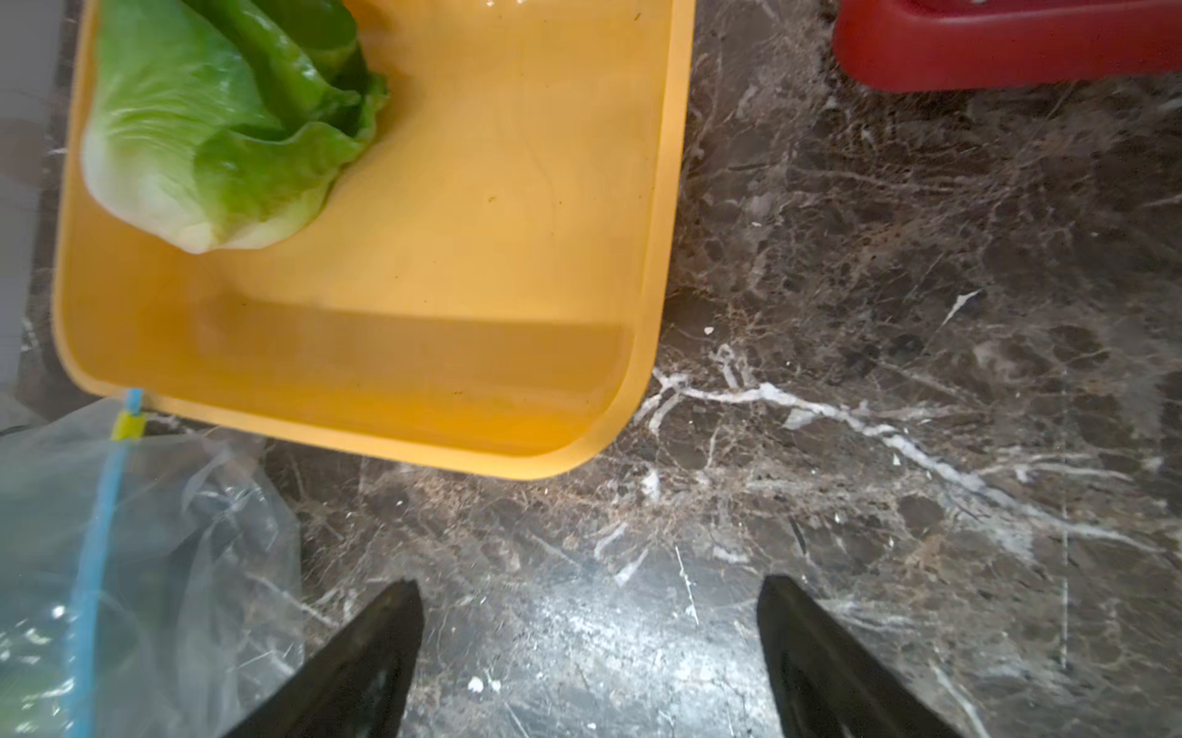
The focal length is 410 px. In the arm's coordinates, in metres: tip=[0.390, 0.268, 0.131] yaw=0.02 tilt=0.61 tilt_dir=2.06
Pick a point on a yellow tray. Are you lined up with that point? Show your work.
Yellow tray: at (665, 225)
Spot straight below the gripper: (662, 493)
Gap right in the image ≈ 0.012 m
Gap up in the image ≈ 0.097 m
Image right, in the arm's axes = (cos(yaw), sin(yaw)) = (cos(0.02), sin(0.02)) = (1.000, 0.020)
Image up, in the arm's axes = (-sin(yaw), cos(yaw)) = (-0.020, 1.000)
Move = gap right * image right + gap up * image up = 0.012 * (1.000, 0.020) + 0.097 * (-0.020, 1.000) = (0.010, 0.097) m
Goal = tip + move = (0.390, 0.268) + (0.010, 0.097) = (0.400, 0.365) m
Distance to move = sqrt(0.010^2 + 0.097^2) = 0.098 m
Lined up (within 0.02 m)? 0.098 >= 0.02, so no
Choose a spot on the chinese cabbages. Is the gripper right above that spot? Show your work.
Chinese cabbages: at (211, 128)
Spot straight below the gripper: (662, 493)
Gap right in the image ≈ -0.192 m
Gap up in the image ≈ 0.157 m
Image right, in the arm's axes = (cos(yaw), sin(yaw)) = (cos(0.02), sin(0.02)) = (1.000, 0.020)
Image up, in the arm's axes = (-sin(yaw), cos(yaw)) = (-0.020, 1.000)
Move = gap right * image right + gap up * image up = -0.192 * (1.000, 0.020) + 0.157 * (-0.020, 1.000) = (-0.195, 0.153) m
Goal = tip + move = (0.390, 0.268) + (-0.195, 0.153) = (0.195, 0.421) m
Distance to move = sqrt((-0.195)^2 + 0.153^2) = 0.248 m
Lined up (within 0.02 m)? 0.248 >= 0.02, so no
